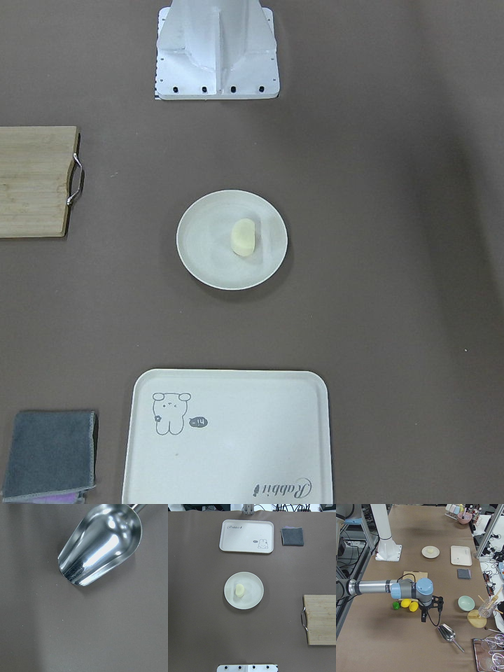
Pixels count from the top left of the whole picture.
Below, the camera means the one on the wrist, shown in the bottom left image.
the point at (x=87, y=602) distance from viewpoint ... 14 inches
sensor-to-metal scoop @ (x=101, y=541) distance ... 13 inches
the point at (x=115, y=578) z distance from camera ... 15 inches
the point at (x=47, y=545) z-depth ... 14 inches
